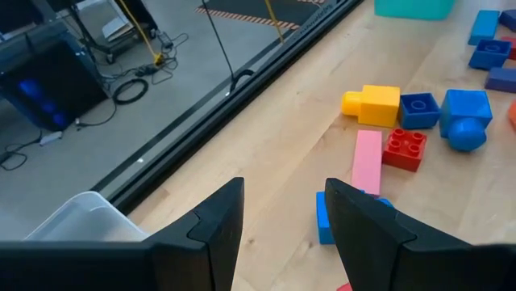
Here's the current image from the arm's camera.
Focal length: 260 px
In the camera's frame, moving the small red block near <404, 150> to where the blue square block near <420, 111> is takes 1.2 in right, 1.5 in up and 0.9 in forward.
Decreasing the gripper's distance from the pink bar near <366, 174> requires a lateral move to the right.
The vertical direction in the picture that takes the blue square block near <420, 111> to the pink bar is down.
